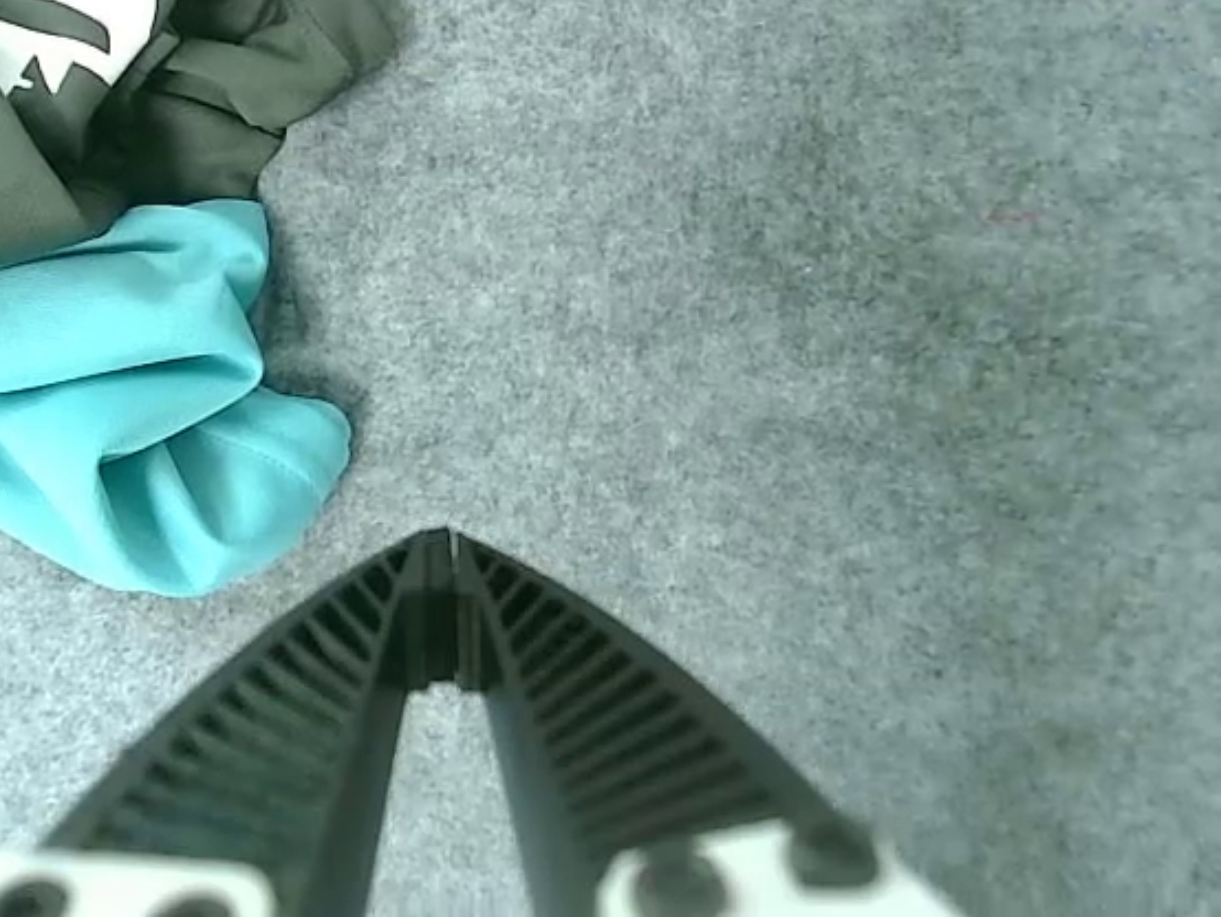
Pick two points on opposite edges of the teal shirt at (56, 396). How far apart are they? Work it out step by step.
True size ≈ 7.8 cm
Opposite edges: (19, 268), (112, 588)
Apparent size = √((112 − 19)² + (588 − 268)²) = 333 px
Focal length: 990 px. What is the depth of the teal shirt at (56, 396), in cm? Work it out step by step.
Distance from the camera = focal length × true size / apparent size = 990 × 7.8 / 333 = 23.2 cm
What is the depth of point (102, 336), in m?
0.235
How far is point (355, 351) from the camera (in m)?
0.278
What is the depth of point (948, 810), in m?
0.263
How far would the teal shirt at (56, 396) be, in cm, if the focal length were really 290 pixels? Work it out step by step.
Distance from the camera = focal length × true size / apparent size = 290 × 7.8 / 333 = 6.8 cm
